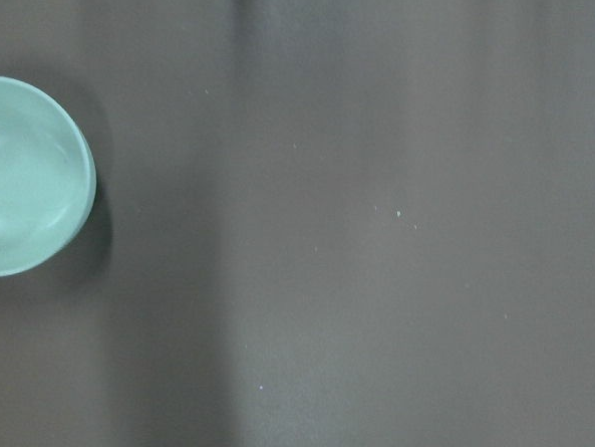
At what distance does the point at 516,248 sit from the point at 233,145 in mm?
247

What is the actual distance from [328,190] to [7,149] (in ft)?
0.826

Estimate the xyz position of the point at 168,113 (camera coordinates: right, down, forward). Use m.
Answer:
(-0.104, -0.088, 0.370)

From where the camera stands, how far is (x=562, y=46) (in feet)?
1.265

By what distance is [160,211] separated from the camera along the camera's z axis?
37.0 cm

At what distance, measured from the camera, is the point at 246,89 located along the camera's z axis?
373 mm

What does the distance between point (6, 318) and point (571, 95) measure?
49.2cm

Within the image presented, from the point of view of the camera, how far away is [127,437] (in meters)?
0.369

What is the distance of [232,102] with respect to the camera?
0.373m

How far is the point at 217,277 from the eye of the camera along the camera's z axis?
373mm

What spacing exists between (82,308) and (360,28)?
0.317m

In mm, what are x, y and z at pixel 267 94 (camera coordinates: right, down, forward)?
(-24, -104, 374)

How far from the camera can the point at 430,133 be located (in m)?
0.381

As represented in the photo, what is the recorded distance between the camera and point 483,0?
0.382 meters

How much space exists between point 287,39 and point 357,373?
27.6cm

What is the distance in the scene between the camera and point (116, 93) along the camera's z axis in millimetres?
368

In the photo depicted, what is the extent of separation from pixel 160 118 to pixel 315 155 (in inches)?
5.04

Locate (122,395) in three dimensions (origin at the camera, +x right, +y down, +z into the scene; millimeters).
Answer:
(-139, 136, 369)
